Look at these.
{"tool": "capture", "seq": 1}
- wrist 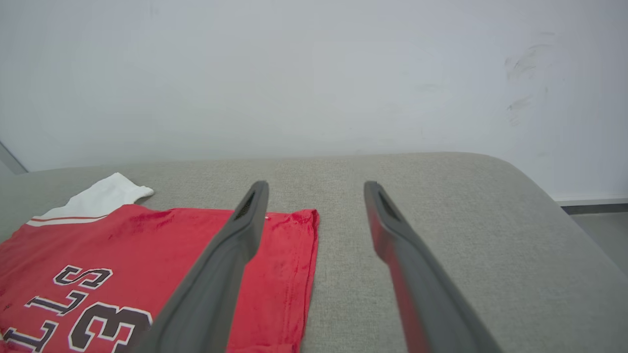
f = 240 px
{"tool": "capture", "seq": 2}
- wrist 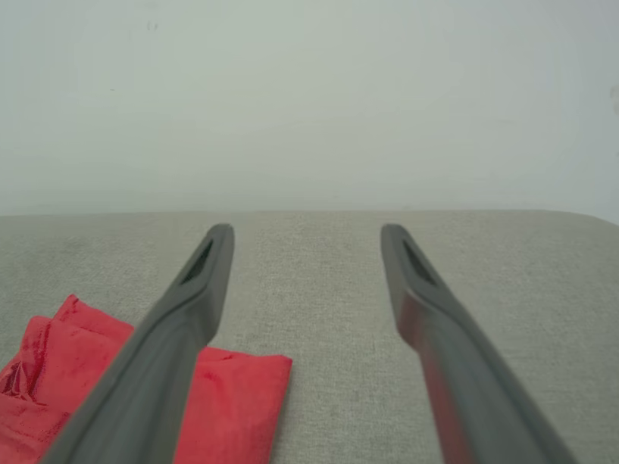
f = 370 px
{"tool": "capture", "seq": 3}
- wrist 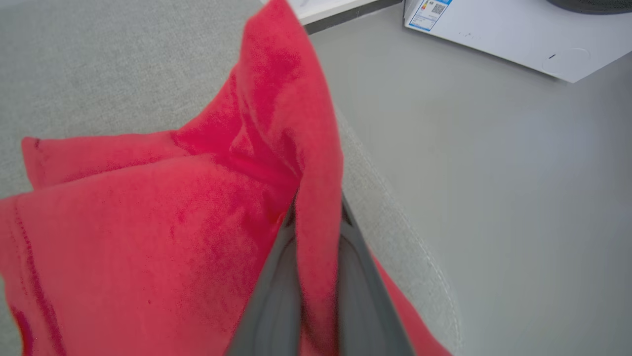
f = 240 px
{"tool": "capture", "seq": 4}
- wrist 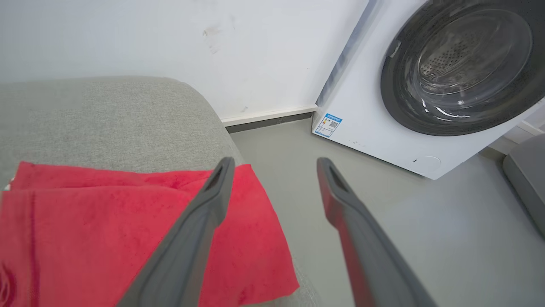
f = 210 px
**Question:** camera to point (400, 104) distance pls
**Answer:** 74.2 centimetres

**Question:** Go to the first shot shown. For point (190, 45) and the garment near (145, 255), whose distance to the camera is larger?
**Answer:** Point (190, 45)

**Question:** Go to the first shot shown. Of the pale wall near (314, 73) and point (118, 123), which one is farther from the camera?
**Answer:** Point (118, 123)

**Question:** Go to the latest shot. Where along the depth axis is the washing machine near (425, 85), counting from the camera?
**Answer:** 73.6 centimetres

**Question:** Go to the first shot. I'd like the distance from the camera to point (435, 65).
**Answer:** 48.7 centimetres

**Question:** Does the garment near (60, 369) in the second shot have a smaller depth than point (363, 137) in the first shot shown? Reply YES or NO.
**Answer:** YES

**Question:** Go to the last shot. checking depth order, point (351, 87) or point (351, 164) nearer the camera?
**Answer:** Point (351, 87)

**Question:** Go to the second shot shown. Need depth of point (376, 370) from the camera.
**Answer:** 29.3 centimetres

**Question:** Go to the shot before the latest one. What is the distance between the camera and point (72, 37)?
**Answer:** 19.7 centimetres

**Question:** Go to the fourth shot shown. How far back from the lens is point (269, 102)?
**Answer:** 81.6 centimetres

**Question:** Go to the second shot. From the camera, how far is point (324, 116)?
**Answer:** 60.8 centimetres

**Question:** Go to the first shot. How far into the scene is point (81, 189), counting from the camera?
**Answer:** 42.1 centimetres

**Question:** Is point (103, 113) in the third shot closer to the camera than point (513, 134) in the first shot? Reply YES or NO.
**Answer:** YES

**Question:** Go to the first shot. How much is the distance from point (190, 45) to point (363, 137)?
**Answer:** 42.8 centimetres

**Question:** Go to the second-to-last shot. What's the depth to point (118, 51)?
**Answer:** 19.8 centimetres

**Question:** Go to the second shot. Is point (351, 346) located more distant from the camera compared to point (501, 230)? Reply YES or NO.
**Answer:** NO

